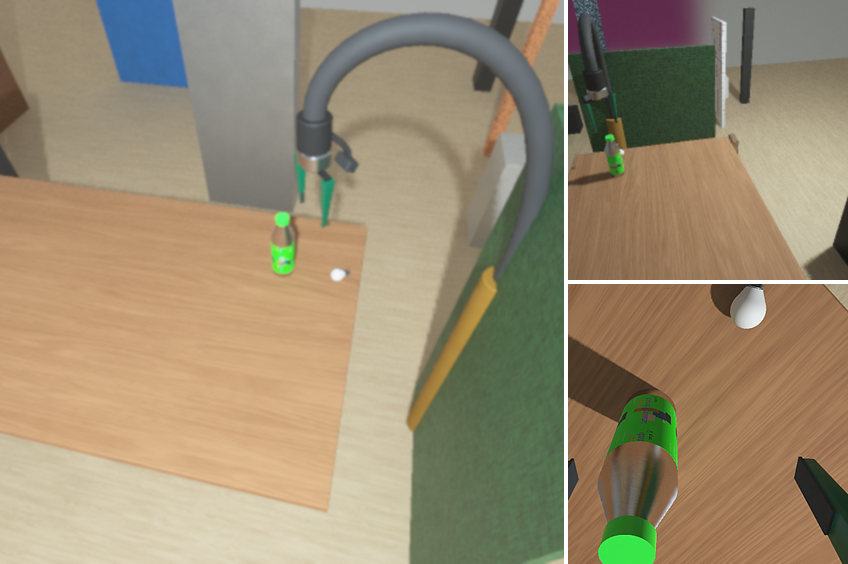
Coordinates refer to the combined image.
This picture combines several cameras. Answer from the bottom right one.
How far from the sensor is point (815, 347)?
29.0 cm

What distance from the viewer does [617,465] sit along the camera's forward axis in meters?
0.178

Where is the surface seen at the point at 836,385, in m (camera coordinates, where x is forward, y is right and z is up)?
(0.311, 0.129, 0.039)

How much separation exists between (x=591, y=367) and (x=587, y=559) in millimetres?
284

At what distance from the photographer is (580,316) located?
25.0cm

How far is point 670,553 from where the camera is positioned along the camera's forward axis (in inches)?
15.90

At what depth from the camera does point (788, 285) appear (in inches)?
10.28

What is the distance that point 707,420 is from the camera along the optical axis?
31.4 centimetres

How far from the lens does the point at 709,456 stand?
335 millimetres

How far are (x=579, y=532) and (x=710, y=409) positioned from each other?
9.66 inches

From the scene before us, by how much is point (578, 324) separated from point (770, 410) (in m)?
0.209

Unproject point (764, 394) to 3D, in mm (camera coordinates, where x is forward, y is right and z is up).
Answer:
(307, 57, 30)

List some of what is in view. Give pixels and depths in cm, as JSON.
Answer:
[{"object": "bulb", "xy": [749, 306], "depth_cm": 23.8}, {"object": "bottle", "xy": [638, 478], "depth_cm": 17.2}]

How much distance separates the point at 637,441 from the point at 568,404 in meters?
0.135

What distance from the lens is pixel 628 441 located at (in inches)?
7.81
